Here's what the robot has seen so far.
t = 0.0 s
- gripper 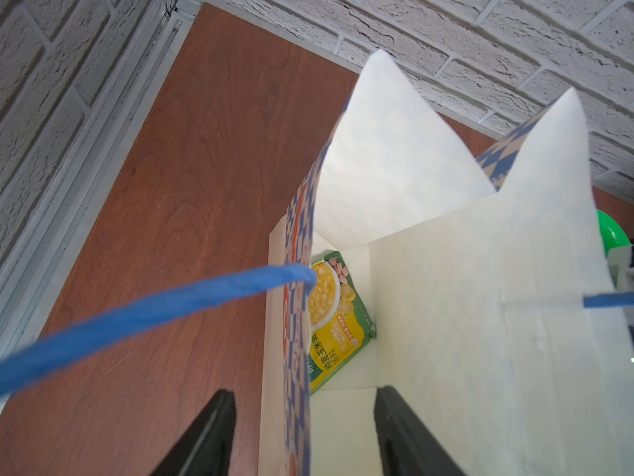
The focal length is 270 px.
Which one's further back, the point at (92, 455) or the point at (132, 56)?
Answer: the point at (132, 56)
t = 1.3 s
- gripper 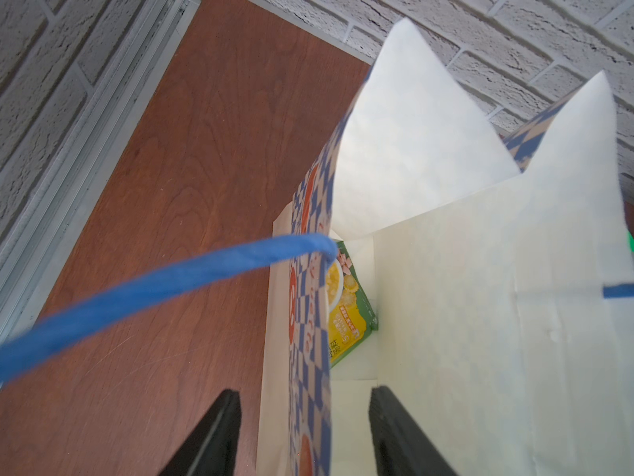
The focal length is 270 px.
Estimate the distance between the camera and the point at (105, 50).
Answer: 347 mm
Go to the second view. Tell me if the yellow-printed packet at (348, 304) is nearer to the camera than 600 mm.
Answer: yes
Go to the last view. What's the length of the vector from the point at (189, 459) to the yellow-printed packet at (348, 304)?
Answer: 288 mm
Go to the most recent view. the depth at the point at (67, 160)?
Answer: 322 mm
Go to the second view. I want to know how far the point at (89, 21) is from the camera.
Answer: 311 mm
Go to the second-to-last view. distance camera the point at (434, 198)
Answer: 154 mm
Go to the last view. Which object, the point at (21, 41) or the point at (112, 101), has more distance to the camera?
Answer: the point at (112, 101)
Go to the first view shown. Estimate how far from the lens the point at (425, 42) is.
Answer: 446 mm
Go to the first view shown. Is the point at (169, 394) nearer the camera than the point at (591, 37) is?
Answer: yes
